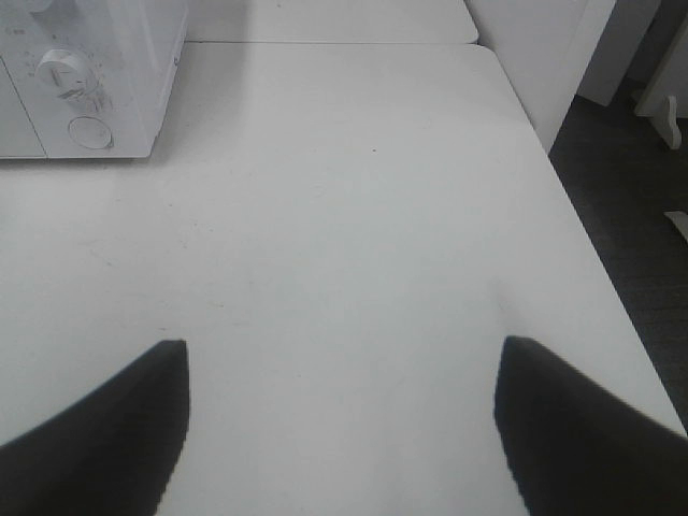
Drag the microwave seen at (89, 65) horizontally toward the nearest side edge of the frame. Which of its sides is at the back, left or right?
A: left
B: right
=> B
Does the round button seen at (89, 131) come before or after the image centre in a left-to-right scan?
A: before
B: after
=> A
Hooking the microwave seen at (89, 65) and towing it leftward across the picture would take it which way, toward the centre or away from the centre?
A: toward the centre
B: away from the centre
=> B
